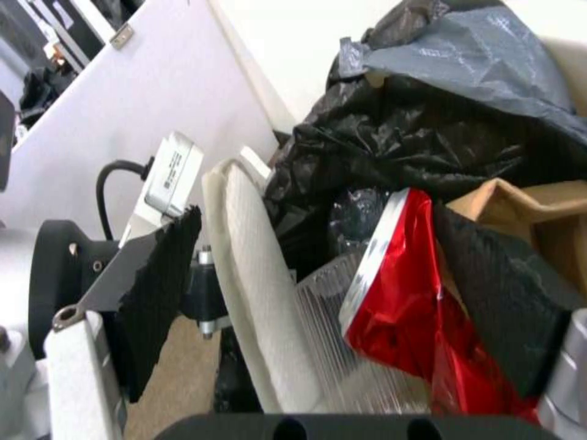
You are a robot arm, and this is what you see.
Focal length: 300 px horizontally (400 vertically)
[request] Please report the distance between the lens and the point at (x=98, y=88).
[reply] About 56.3 centimetres from the camera.
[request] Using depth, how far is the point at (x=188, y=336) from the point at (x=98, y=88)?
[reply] About 43.2 centimetres.
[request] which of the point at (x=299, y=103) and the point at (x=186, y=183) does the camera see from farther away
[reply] The point at (x=299, y=103) is further away.
